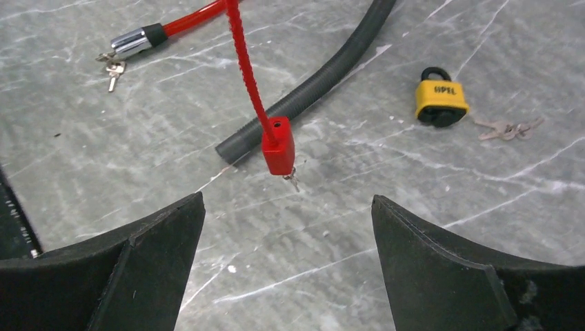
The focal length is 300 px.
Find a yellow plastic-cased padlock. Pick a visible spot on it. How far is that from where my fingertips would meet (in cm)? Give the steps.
Where the fingertips would meet: at (286, 201), depth ≈ 14.9 cm
Yellow plastic-cased padlock: at (441, 105), depth ≈ 29.8 cm
Ahead = object depth − fingertip depth = 29.8 − 14.9 = 14.9 cm
Right of the fingertips ≈ 15.0 cm
Down from the fingertips ≈ -7.8 cm
Total distance = √(ahead² + right² + down²) = √(14.9² + 15.0² + (-7.8)²) = 22.5 cm
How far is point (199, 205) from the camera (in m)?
0.15
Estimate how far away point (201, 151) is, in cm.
32.1
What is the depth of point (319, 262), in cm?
28.1
